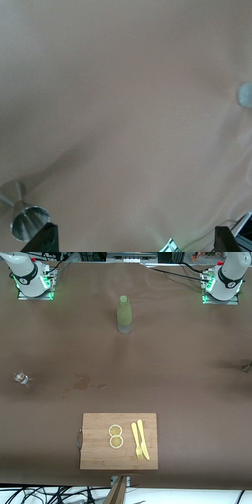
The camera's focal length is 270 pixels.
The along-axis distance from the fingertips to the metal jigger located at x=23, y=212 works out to seven inches.
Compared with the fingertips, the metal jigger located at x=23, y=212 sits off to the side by six inches to the left.
